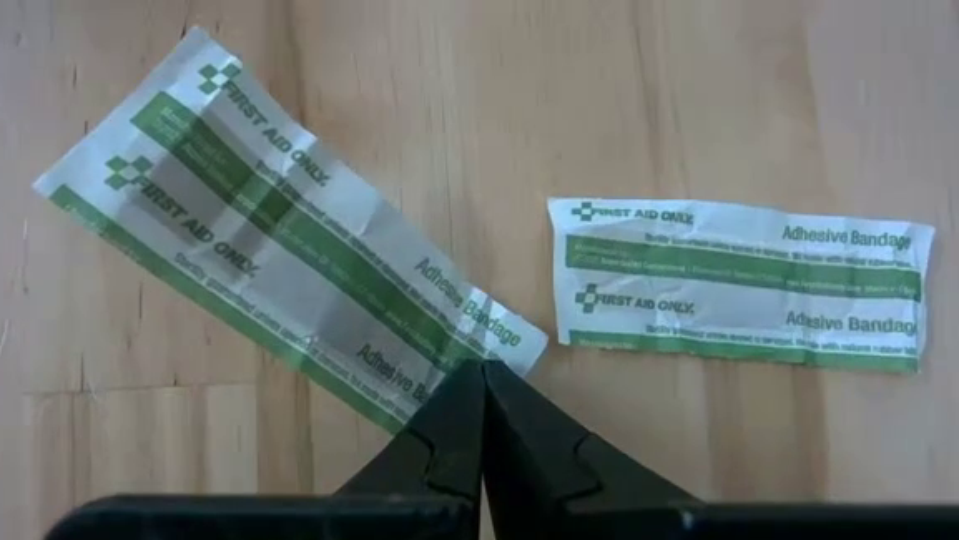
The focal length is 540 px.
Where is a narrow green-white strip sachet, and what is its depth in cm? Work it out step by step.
Location: (707, 279)
Endpoints: (554, 266), (925, 297)
Size in pixels = sqrt((925 - 554)**2 + (297 - 266)**2) = 372 px
Physical size ~ 8.5 cm
Depth = focal length * physical size / size in pixels = 540 * 8.5 / 372 = 12.3 cm
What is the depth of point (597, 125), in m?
0.13
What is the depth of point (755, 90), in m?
0.13
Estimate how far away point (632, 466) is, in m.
0.07
